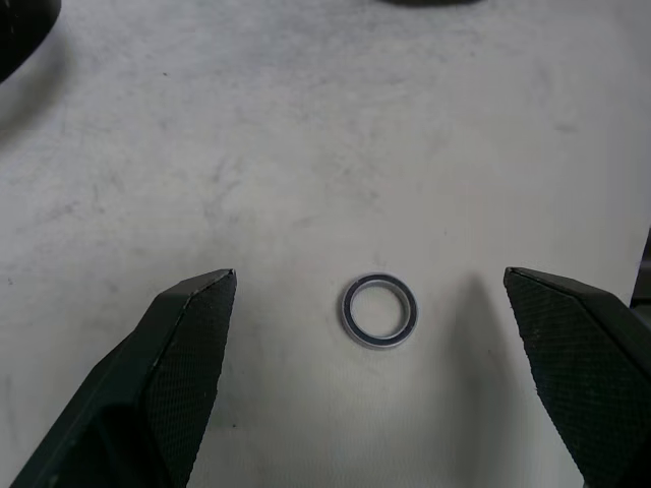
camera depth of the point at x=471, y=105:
0.153 m
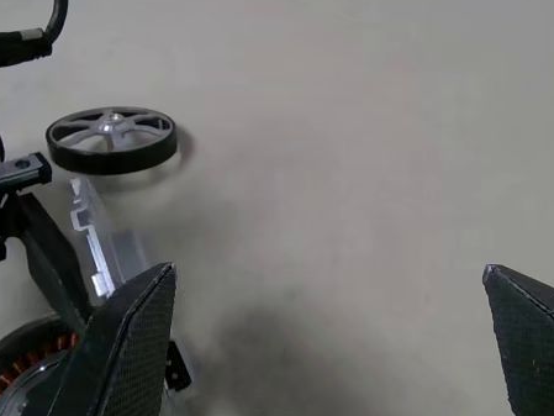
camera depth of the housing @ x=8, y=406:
0.163 m
